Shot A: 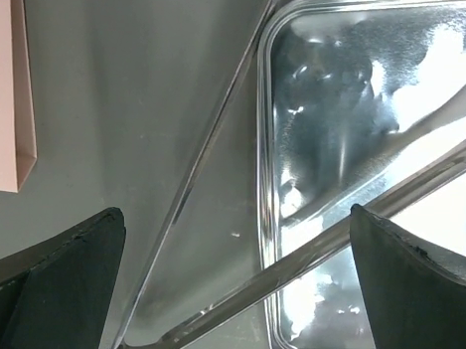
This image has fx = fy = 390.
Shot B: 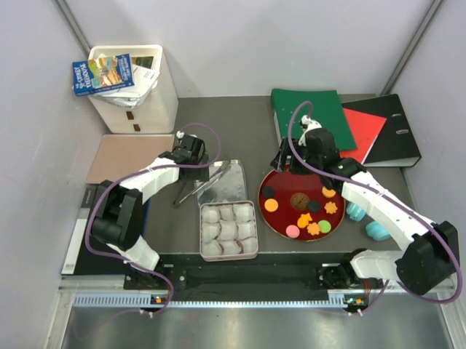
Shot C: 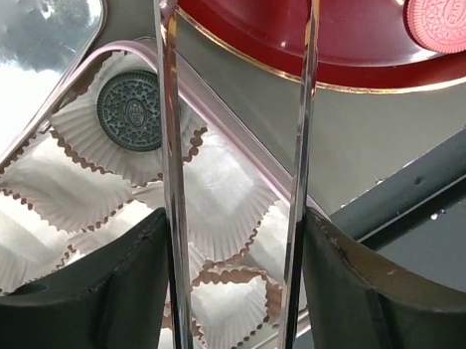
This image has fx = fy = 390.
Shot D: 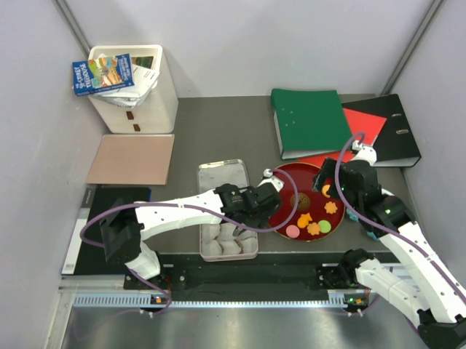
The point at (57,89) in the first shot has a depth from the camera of 175 mm.
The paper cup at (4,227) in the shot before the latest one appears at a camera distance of 252 mm.
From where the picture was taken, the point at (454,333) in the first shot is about 78 mm away.
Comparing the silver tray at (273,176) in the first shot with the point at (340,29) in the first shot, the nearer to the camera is the point at (340,29) in the first shot.
